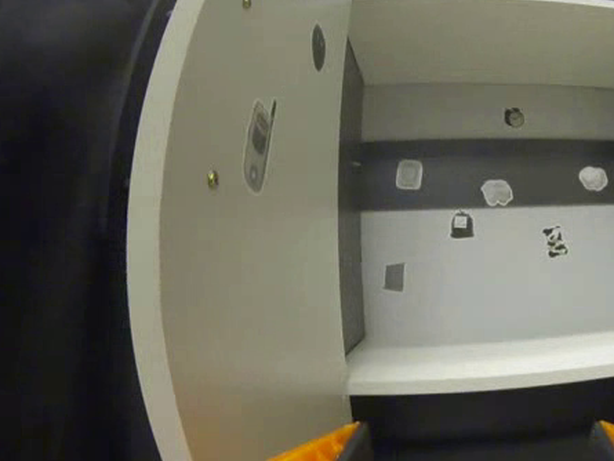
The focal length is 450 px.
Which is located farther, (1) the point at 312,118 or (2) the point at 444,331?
(2) the point at 444,331

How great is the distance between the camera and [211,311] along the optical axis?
16.8 cm

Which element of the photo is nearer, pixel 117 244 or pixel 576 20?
pixel 576 20

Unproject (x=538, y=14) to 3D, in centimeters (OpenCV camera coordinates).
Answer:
(24.7, -29.9, 41.2)

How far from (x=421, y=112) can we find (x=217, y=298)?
56.2cm

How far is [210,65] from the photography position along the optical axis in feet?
0.54

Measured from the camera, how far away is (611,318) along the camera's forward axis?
1.708ft

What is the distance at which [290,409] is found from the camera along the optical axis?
0.23 metres

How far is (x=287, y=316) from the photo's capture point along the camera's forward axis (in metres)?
0.25

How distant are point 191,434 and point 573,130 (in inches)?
26.09

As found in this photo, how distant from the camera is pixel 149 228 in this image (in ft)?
0.46

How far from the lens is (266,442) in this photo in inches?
7.64

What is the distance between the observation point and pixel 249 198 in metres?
0.21

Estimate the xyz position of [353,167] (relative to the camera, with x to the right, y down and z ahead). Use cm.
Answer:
(6.0, -9.4, 57.8)

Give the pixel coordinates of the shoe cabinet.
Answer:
(552, 355)

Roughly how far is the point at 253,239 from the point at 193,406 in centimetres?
9.6

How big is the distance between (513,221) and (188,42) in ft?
1.84

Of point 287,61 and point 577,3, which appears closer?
point 287,61
